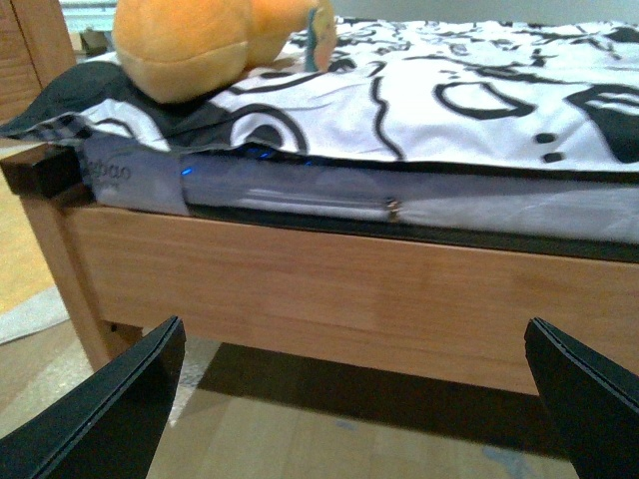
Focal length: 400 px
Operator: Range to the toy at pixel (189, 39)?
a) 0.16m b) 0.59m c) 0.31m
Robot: c)
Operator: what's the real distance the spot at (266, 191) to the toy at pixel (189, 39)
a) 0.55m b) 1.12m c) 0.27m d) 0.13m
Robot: d)
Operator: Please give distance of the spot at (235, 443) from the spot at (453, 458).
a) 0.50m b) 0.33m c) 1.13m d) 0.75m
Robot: b)
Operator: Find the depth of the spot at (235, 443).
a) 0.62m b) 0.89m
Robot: a)
